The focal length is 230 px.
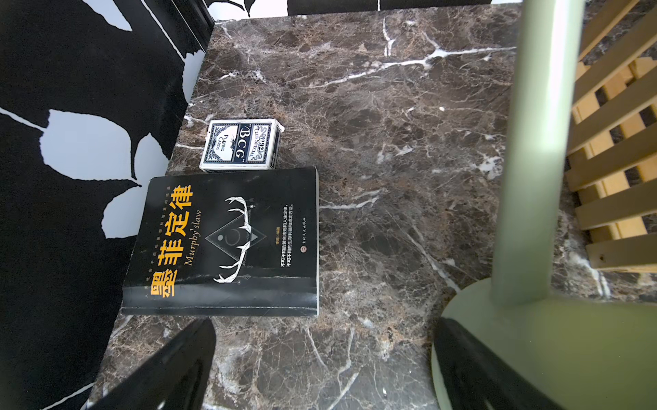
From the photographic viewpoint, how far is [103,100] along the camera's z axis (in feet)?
0.91

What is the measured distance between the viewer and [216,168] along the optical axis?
0.926ft

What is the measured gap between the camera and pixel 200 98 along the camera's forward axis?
0.35 metres

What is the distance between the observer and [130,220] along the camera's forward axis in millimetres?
305

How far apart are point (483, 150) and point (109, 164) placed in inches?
17.58

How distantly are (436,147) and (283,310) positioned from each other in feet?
0.78

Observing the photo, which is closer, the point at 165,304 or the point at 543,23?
the point at 543,23

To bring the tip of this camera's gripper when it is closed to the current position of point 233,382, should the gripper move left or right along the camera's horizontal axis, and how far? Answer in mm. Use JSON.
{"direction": "left", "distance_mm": 85}

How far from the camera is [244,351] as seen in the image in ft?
0.74

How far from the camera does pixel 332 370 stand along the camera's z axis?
0.21 m

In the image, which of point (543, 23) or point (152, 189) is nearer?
point (543, 23)

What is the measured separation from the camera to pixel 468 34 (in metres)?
0.32

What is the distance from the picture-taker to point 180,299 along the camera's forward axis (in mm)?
239

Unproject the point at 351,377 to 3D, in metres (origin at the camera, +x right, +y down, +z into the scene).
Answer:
(0.026, 0.152, 0.208)

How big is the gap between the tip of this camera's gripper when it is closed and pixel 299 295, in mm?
133

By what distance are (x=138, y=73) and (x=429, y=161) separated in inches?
15.74

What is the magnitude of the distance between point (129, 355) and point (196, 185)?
0.18 meters

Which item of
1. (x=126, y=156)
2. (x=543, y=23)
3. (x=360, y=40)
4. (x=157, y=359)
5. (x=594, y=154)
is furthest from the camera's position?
(x=360, y=40)

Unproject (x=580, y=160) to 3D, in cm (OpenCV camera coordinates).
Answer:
(25.7, -3.5, 22.8)

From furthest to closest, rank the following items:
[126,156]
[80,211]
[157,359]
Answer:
[126,156]
[80,211]
[157,359]

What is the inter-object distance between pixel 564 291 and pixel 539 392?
21.8 centimetres

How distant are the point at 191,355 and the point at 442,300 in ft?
0.71

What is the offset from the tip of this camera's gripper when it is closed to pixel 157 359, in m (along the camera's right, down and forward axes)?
(-0.048, -0.006, -0.028)

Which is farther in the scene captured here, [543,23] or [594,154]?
[594,154]

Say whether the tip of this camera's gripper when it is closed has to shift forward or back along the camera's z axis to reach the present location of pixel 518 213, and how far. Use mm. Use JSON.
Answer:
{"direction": "forward", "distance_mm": 44}

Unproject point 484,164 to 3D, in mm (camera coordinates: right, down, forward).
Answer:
(180, -35, 255)

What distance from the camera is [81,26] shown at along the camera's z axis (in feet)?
0.83
